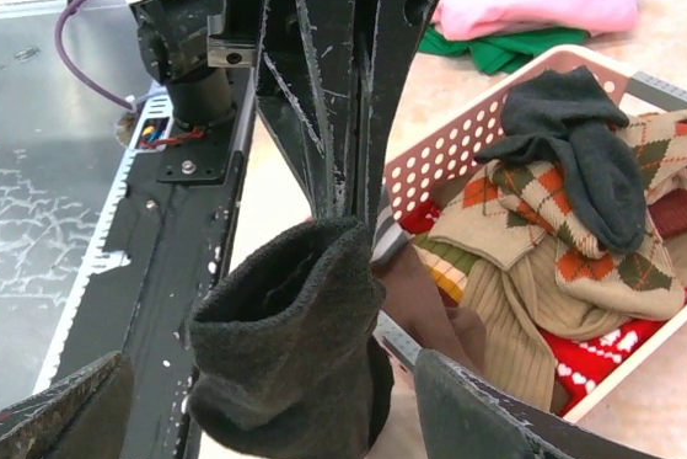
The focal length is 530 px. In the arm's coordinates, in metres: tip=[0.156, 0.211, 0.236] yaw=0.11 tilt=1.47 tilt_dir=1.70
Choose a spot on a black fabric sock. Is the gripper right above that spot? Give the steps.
Black fabric sock: at (289, 396)
Going straight down, the gripper lands at: (276, 371)
Offset right in the picture ≈ 0.001 m
Offset up in the picture ≈ 0.001 m
Picture right, in the arm's axes = (cos(yaw), sin(yaw)) = (cos(0.11), sin(0.11)) = (0.994, 0.110)
Picture up, in the arm's axes = (-sin(yaw), cos(yaw)) = (-0.110, 0.994)
Move = offset right × picture right + offset up × picture up = 0.001 × (0.994, 0.110) + 0.001 × (-0.110, 0.994) = (0.001, 0.001) m
New position = tip + move = (0.156, 0.211) + (0.001, 0.001) = (0.157, 0.212) m
Distance to move = √(0.001² + 0.001²) = 0.001 m
Lined up (within 0.02 m)? 0.001 < 0.02, so yes
